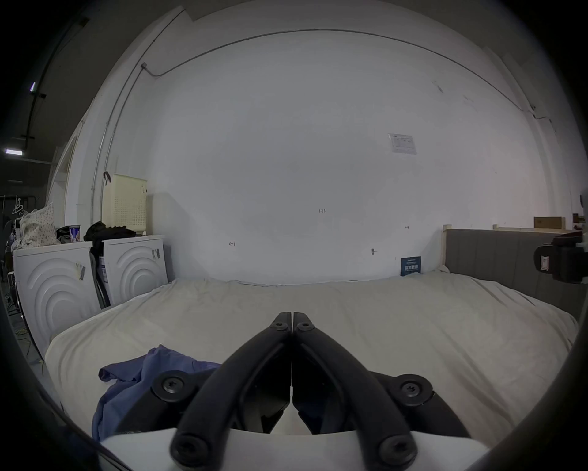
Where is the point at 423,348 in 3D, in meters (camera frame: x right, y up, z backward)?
(0.367, -0.317, -0.337)

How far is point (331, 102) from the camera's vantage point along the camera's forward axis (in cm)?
108.4

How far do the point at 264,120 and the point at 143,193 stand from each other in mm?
1205

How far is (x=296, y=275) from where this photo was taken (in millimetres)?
1170

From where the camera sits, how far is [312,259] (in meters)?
1.156

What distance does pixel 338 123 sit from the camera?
1093mm

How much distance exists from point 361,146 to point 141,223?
1865 mm

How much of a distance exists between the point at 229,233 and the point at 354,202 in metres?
0.901

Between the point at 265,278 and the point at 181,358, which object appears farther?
the point at 265,278

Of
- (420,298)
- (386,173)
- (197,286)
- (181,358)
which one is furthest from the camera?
(386,173)

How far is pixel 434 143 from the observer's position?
1006 mm

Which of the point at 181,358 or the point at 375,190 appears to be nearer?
the point at 181,358

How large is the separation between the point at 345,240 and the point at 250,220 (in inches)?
26.28

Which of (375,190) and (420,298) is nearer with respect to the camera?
(420,298)

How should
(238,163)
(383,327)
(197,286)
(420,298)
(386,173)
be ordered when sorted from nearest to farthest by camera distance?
(383,327)
(420,298)
(197,286)
(386,173)
(238,163)

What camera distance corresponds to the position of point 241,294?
89.4cm

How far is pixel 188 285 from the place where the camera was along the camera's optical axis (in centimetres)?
97.0

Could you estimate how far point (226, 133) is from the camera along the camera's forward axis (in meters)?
1.180

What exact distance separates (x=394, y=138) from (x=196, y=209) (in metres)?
1.638

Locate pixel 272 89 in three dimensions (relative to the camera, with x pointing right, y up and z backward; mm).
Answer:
(-184, 1235, -1120)

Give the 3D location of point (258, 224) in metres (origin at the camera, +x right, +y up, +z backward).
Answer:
(-0.251, 0.086, -1.187)

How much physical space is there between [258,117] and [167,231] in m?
1.236

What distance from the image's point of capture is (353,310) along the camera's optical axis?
65.4cm
